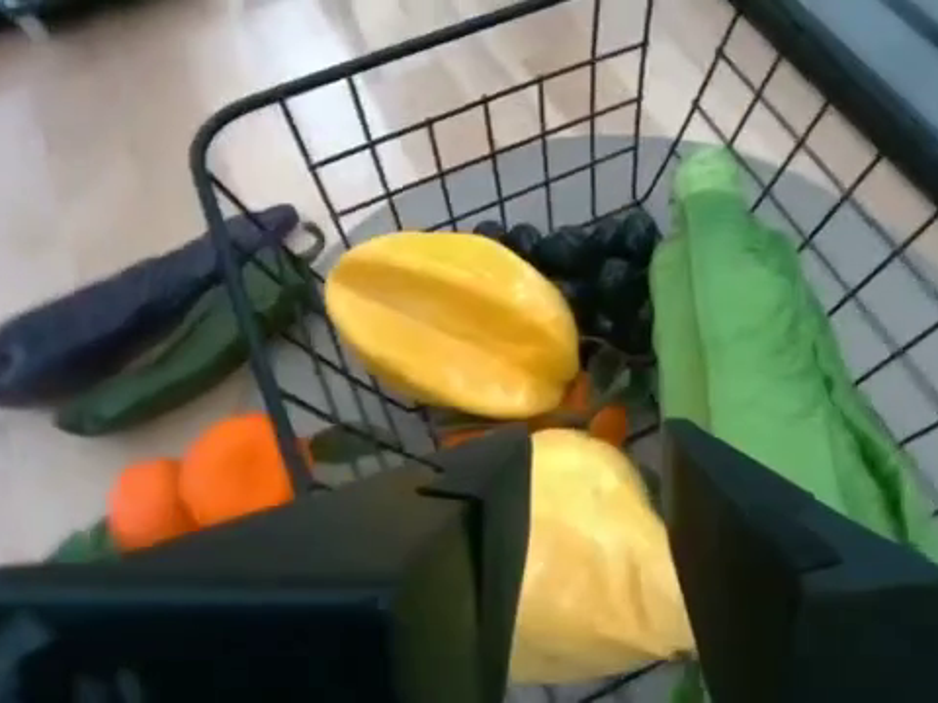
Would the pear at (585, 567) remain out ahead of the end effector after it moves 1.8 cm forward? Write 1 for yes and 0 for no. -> 1
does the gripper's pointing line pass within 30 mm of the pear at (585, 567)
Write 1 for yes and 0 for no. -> 0
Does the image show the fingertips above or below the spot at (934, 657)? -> above
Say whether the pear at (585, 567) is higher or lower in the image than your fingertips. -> lower
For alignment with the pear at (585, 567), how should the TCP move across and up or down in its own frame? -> right: 0.3 cm and down: 5.1 cm
